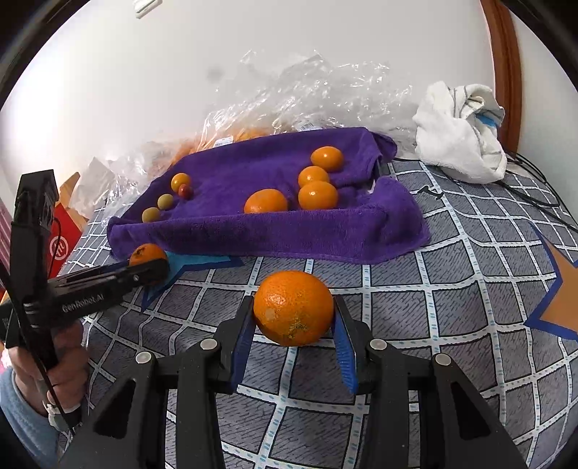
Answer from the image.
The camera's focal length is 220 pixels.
Prompt: Quick check: width of the large orange located at column 293, row 303? Tell me briefly.
Response: The large orange located at column 293, row 303: about 1.5 inches.

Prompt: What depth does the camera see the white cloth located at column 458, row 122 at? Tell me briefly.
Response: Around 6.8 inches.

Prompt: Estimate the real-world distance between the white cloth located at column 458, row 122 and the blue star located at column 179, row 262. Tell me briefly.
Response: approx 13.5 inches

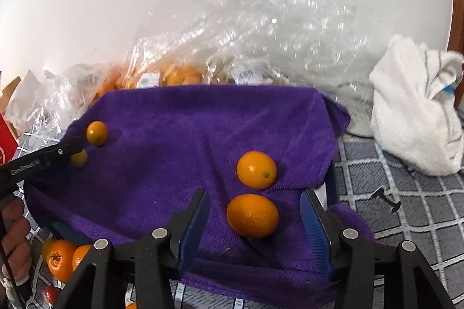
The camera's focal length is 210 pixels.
Prompt: Quick check: width of the small fruit located at column 251, row 214? Tell me briefly.
Response: The small fruit located at column 251, row 214: about 1.4 inches.

Prompt: What depth does the camera see the white cloth at? Tell me briefly.
Response: Around 6.1 inches.

Prompt: Estimate the real-world distance between the small fruit located at column 251, row 214 and the towel located at column 175, row 141. Tell me briefly.
Response: approx 5.4 inches

